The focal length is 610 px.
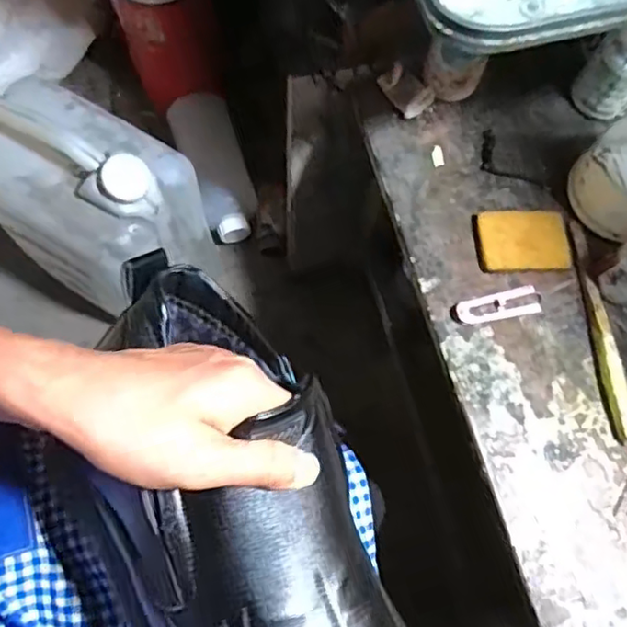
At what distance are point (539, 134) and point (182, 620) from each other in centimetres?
47.6

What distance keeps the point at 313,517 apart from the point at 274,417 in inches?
2.08

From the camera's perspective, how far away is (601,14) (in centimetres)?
34.2

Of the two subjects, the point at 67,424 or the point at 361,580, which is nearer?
the point at 67,424

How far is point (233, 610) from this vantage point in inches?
10.14

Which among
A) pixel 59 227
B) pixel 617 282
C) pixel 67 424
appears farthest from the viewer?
pixel 59 227

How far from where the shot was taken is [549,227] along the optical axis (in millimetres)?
498

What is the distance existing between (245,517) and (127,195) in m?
0.41

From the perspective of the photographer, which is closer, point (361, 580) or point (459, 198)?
point (361, 580)

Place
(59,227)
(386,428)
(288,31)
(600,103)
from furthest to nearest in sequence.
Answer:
(386,428), (288,31), (59,227), (600,103)

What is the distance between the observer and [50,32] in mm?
852

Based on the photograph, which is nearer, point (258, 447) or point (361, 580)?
point (258, 447)

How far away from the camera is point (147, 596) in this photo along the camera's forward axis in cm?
28.0

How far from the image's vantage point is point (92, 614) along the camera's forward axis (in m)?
0.36

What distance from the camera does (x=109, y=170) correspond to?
1.890 feet

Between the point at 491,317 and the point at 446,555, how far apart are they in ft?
1.16

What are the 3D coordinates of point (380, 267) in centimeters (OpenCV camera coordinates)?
(9.4, -6.4, 86.1)

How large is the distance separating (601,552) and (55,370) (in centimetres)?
39.3

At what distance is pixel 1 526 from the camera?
1.164 ft

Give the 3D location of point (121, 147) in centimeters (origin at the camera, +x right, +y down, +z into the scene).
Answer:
(-18.9, -16.4, 60.4)

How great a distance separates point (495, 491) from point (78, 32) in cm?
83.5

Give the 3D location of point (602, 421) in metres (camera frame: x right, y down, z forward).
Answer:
(0.219, 0.082, 0.464)

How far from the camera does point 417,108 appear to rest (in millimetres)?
526
